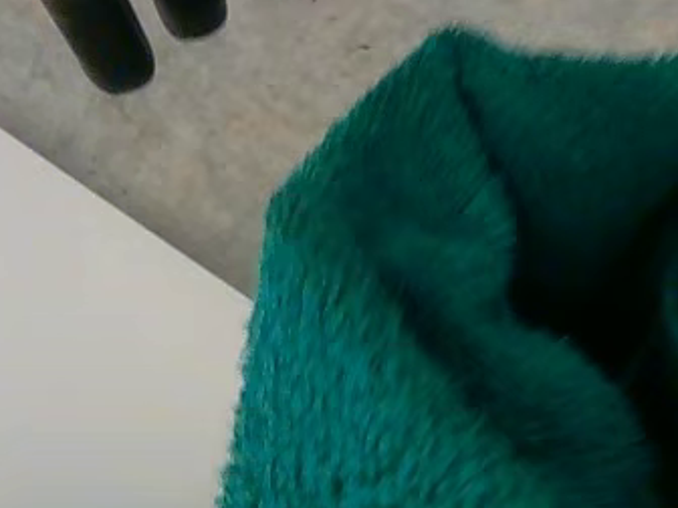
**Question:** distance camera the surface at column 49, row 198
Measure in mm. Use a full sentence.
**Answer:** The depth of the surface at column 49, row 198 is 468 mm.

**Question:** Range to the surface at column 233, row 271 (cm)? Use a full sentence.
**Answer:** The surface at column 233, row 271 lies at roughly 50.5 cm from the camera.

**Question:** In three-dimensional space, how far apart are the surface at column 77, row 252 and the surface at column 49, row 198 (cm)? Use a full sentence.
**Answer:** The surface at column 77, row 252 and the surface at column 49, row 198 sit about 4.1 cm from each other.

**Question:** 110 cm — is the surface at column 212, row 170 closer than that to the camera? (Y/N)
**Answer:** Y

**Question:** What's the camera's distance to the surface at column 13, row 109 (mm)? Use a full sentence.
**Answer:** Along the camera's viewing axis, the surface at column 13, row 109 is 491 mm out.

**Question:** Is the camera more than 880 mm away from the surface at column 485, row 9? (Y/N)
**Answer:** N

